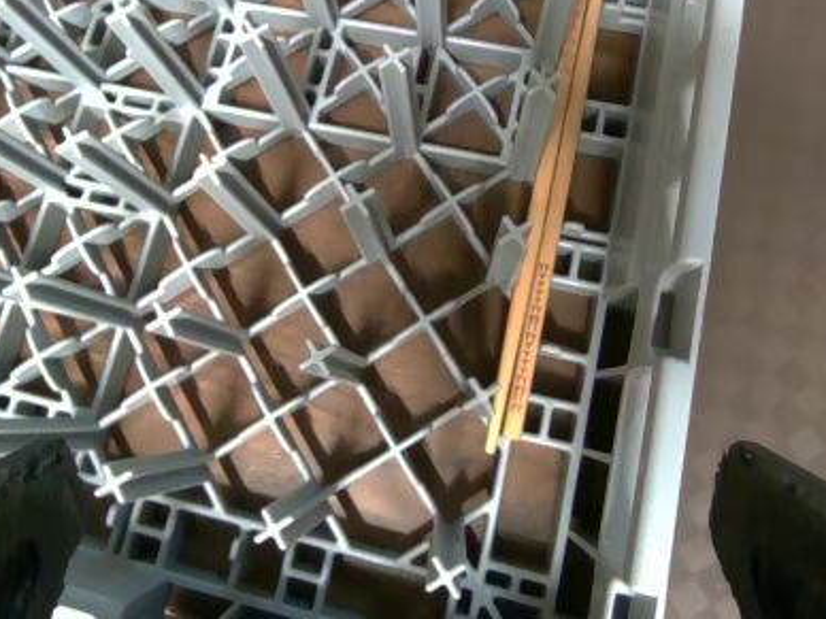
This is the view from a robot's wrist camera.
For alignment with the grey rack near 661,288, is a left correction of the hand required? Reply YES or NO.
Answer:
NO
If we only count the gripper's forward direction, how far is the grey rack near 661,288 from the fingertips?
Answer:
12.6 cm
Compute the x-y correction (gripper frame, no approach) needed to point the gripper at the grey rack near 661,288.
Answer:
right: 9.0 cm, down: 4.2 cm
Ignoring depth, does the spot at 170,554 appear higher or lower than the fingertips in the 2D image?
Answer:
lower
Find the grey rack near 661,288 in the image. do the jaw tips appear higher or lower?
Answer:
lower
